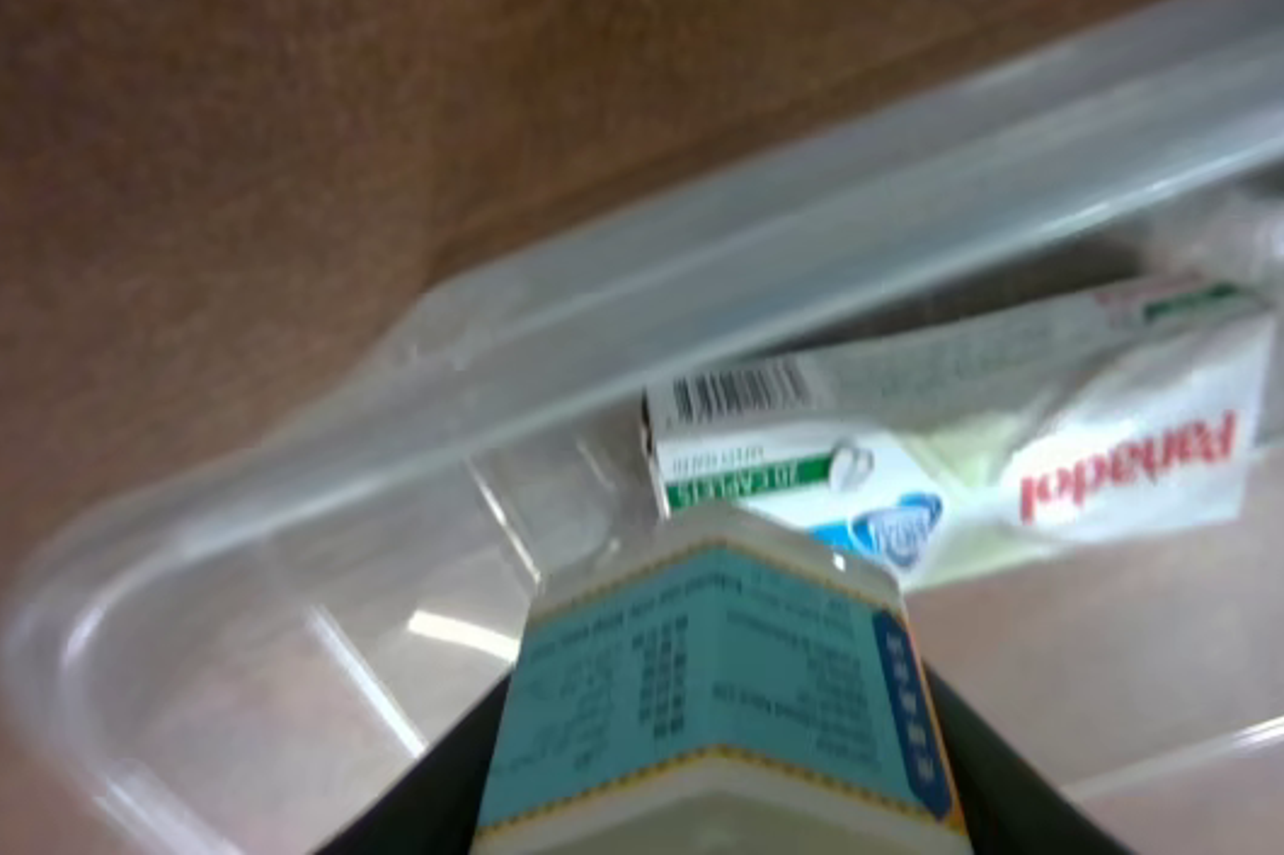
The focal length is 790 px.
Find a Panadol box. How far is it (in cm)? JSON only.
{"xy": [987, 442], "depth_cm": 14.7}
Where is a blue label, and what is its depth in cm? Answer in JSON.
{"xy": [723, 657], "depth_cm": 6.6}
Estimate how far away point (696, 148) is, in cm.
15.7
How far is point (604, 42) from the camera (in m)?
0.147
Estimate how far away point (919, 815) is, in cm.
6.4
